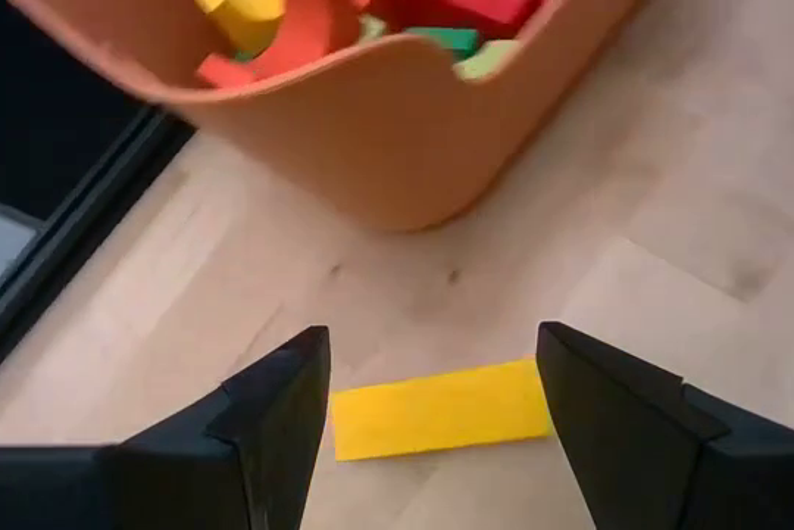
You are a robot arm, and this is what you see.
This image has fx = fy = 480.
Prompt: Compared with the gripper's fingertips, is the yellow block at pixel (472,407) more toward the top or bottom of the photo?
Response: The yellow block at pixel (472,407) is nearer the bottom of the photo than the gripper's fingertips.

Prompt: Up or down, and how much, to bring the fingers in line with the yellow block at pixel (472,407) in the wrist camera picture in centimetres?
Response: Around 4.2 centimetres down, I think.

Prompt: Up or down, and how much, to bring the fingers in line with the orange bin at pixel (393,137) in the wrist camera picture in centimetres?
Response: Around 4.6 centimetres up, I think.

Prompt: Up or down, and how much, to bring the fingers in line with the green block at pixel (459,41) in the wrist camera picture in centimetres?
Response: Around 7.5 centimetres up, I think.

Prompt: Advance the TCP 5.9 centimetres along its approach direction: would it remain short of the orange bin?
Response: no

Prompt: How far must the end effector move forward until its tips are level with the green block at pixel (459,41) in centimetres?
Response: Still 10.3 centimetres.

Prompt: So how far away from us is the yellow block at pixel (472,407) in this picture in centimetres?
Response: 15.8 centimetres or so.

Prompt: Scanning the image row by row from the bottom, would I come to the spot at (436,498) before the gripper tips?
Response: Yes.

